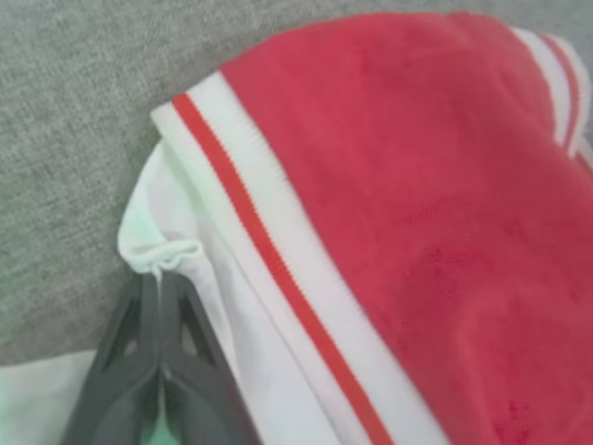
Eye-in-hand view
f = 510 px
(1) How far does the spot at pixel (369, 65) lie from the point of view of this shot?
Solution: It's roughly 11.9 cm from the lens.
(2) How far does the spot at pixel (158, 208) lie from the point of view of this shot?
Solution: It's roughly 10.4 cm from the lens.
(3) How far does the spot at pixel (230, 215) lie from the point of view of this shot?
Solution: It's roughly 10.8 cm from the lens.
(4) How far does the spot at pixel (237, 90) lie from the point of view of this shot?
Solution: It's roughly 11.2 cm from the lens.
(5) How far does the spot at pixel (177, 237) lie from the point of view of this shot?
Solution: It's roughly 10.5 cm from the lens.
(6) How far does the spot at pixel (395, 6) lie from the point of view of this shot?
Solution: It's roughly 14.5 cm from the lens.
